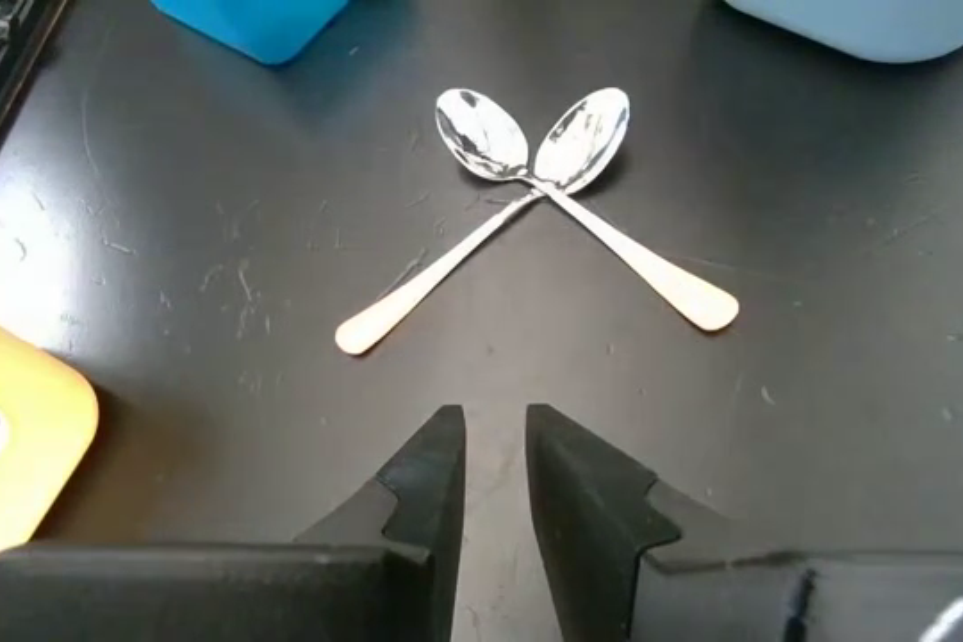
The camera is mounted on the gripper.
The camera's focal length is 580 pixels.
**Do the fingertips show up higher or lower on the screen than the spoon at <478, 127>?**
lower

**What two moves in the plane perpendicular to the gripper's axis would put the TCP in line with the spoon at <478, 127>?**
right: 0.9 cm and up: 5.1 cm

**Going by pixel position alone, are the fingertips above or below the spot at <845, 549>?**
above

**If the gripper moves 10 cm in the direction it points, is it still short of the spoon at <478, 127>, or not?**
yes

